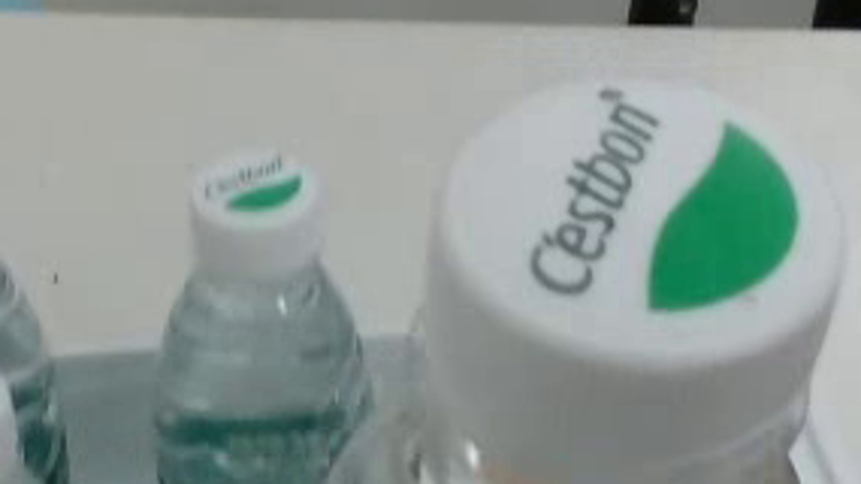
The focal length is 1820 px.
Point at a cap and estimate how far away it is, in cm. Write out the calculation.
Location: (255, 198)
Endpoints: (191, 213), (321, 213)
Apparent size = 321 - 191 = 130 px
Actual size ≈ 3.2 cm
Distance = focal length · actual size / apparent size = 1820 · 3.2 / 130 = 44.8 cm
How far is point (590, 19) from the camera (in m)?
1.27
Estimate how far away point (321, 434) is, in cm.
48.0
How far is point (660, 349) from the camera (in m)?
0.14
